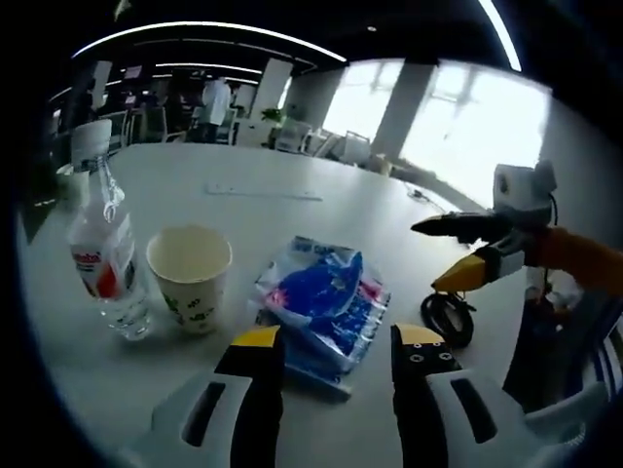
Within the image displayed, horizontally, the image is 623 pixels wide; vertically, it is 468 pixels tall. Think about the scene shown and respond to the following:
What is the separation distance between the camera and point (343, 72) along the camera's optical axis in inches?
135.78

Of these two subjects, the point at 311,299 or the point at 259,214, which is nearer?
the point at 311,299

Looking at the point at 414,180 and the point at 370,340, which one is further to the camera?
the point at 414,180

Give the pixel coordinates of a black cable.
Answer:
(445, 317)

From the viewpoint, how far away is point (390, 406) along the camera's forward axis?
0.477 ft

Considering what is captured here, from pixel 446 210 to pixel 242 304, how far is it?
1.317 metres

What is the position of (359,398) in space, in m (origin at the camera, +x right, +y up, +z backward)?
(0.027, -0.146, -0.149)

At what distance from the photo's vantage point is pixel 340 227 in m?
0.433

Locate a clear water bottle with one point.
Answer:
(101,244)

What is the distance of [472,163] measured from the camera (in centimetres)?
184.1

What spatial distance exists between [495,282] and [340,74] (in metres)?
4.866

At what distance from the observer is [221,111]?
1.886 metres

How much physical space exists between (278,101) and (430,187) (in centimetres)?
457.9

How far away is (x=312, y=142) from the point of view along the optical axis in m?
3.088

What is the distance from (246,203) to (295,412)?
374mm

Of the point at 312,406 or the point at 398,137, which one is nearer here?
the point at 312,406

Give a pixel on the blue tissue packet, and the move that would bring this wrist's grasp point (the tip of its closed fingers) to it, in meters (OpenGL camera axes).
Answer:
(320, 302), offset (-0.007, -0.013, -0.079)

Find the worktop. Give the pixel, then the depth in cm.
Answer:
[292,210], 43.3 cm

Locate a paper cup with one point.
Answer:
(189, 277)

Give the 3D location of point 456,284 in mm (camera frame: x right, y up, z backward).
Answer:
(103, -36, -145)

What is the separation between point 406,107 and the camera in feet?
8.025

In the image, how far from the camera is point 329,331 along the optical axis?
17.2cm
